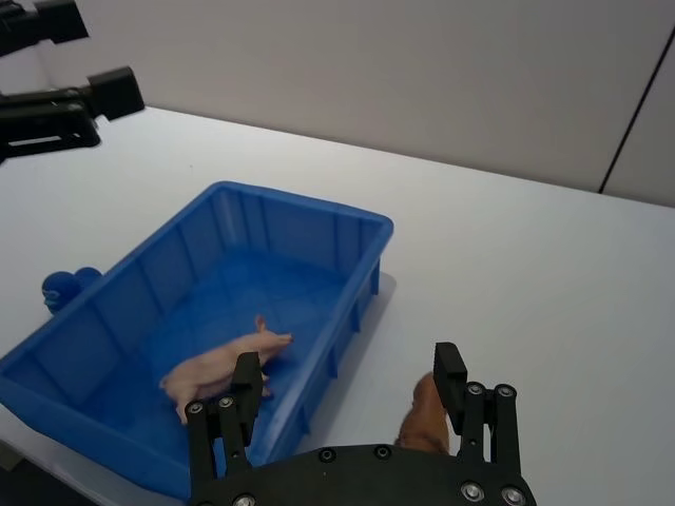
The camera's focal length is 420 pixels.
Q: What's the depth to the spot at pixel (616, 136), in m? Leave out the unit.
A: 0.454
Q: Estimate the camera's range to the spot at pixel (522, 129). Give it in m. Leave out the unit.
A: 0.492
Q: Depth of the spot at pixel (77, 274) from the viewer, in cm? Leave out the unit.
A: 36.7
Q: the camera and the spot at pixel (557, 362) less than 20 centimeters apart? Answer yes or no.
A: No
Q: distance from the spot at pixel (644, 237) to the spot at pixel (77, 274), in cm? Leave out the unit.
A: 55.6
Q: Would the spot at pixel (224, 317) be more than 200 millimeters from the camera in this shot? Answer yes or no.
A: Yes
